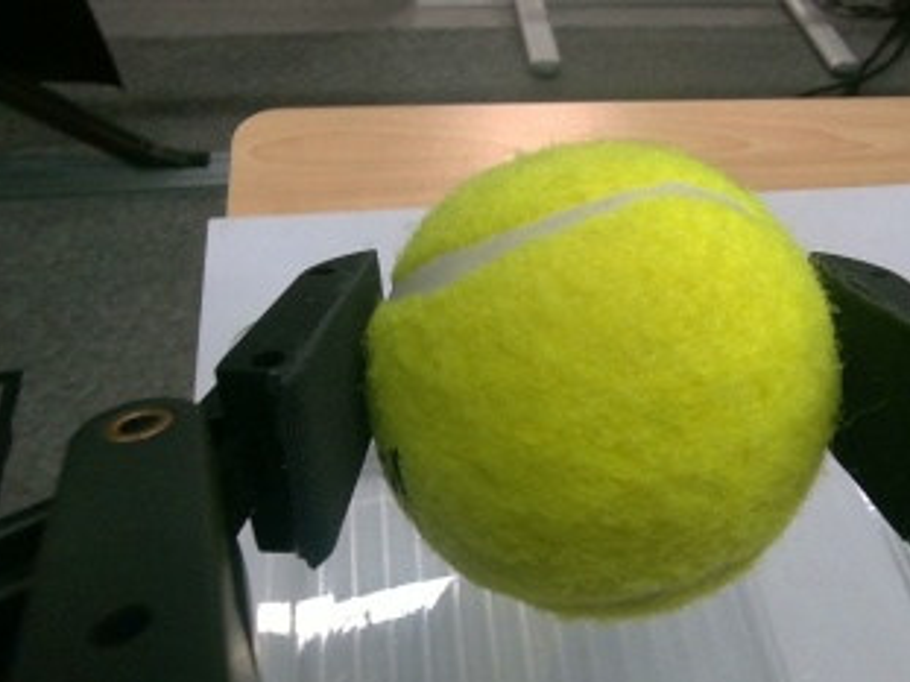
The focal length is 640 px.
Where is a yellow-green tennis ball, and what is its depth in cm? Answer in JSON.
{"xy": [604, 358], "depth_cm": 7.5}
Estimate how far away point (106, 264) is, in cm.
103.4
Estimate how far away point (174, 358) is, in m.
0.964
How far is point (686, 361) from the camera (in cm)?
7.5
